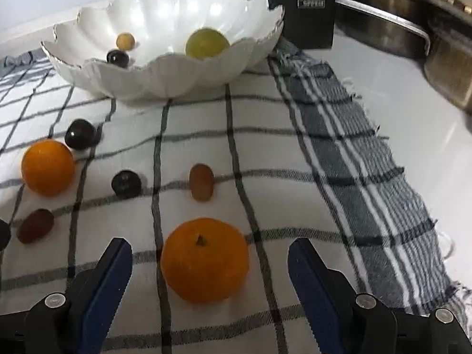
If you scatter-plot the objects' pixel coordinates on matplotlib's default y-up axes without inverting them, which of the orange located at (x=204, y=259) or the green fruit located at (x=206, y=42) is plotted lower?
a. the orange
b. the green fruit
b.
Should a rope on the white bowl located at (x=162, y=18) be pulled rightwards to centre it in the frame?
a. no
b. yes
b.
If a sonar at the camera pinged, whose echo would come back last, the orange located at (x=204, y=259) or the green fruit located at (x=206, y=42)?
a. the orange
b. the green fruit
b.
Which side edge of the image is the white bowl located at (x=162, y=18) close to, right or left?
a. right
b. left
b.
